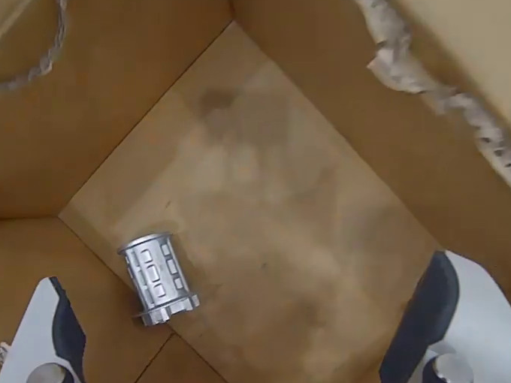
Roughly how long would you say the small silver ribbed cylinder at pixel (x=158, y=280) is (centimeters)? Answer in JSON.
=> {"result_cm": 6.7}
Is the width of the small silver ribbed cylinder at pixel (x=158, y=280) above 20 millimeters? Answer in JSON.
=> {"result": true}
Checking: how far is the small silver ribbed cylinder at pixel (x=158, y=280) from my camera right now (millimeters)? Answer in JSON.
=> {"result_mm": 285}
